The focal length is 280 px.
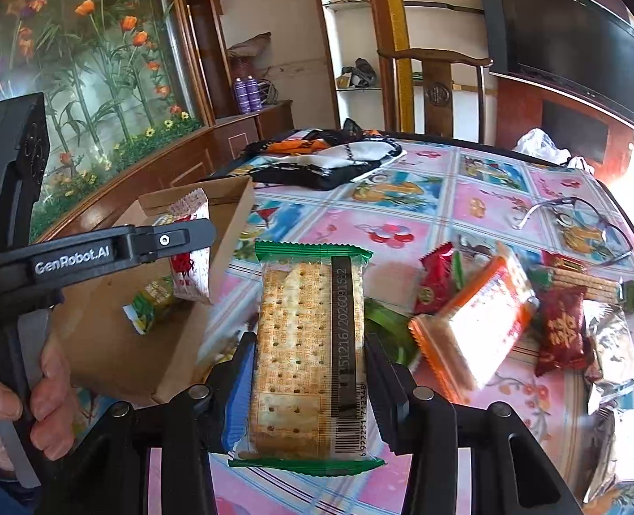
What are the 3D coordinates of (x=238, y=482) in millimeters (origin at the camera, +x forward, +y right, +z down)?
(119, -46, 134)

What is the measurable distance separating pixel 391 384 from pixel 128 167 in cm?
124.3

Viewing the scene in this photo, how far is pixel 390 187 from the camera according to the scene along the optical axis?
37.4 centimetres

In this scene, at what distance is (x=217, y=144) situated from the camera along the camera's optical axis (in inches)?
51.68

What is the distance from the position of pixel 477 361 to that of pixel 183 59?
5.179 feet

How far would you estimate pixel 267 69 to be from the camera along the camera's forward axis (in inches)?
58.75

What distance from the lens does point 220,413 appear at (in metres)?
0.067

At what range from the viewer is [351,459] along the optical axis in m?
0.078

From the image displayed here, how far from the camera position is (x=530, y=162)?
0.428 metres

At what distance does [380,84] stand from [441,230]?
1.341 meters

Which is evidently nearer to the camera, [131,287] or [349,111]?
[131,287]

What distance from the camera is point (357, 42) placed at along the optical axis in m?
1.164

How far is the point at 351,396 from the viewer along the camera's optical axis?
0.094m

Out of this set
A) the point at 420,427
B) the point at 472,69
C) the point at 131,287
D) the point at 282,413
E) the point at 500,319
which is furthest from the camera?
the point at 472,69

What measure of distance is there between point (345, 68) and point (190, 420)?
5.389ft

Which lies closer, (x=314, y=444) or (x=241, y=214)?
(x=314, y=444)

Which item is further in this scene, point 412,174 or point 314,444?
point 412,174

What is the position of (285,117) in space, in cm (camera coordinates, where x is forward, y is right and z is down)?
(158.6, -19.4, -89.7)

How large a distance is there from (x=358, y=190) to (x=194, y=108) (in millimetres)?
1259

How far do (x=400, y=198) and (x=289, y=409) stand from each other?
0.314m

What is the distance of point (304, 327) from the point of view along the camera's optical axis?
0.368 ft

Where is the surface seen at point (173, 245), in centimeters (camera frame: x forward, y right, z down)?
(13.9, -8.0, -0.7)

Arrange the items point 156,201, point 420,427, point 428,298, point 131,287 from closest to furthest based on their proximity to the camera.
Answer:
1. point 420,427
2. point 428,298
3. point 131,287
4. point 156,201
